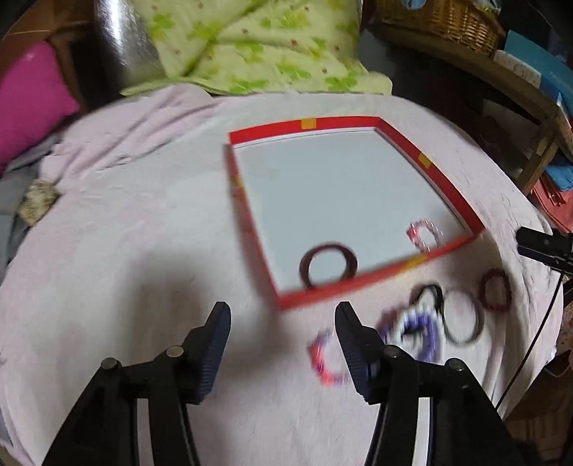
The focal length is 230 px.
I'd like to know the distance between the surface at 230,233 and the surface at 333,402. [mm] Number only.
193
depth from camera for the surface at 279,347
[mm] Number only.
174
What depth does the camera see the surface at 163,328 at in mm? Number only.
180
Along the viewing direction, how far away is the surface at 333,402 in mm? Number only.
146
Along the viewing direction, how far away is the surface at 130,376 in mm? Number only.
60
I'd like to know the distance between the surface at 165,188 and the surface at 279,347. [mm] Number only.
259
